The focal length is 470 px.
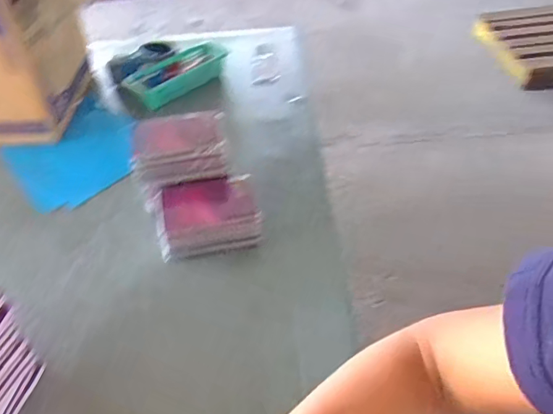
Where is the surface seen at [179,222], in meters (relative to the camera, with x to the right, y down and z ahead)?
(-0.131, 0.021, 0.621)

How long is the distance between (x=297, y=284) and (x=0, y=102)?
0.639m

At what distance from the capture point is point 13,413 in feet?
1.580

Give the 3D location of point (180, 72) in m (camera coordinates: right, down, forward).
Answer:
(-0.213, -0.295, 1.027)

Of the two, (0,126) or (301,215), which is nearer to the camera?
(301,215)

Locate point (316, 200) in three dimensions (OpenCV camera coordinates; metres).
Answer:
(0.054, -0.010, 0.718)

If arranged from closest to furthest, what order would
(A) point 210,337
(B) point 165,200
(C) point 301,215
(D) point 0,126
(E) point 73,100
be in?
(A) point 210,337
(B) point 165,200
(C) point 301,215
(D) point 0,126
(E) point 73,100

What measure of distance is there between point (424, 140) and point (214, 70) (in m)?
1.613

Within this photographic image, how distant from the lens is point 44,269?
0.625 metres

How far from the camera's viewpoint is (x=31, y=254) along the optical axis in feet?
2.109

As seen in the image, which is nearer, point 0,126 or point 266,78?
point 0,126

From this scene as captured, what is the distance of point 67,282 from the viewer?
60.7 cm

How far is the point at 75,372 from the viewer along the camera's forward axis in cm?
53.0

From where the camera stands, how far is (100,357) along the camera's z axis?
1.808 ft

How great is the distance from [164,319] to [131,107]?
20.02 inches

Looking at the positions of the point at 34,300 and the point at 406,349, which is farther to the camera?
the point at 34,300

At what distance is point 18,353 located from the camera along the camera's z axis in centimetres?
48.6

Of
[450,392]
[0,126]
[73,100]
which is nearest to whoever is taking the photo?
[450,392]

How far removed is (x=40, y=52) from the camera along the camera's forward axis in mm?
789

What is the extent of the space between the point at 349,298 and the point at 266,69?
0.590m

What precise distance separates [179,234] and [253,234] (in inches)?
3.90

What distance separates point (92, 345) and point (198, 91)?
0.623 metres

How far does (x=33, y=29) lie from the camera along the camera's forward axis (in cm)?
74.2
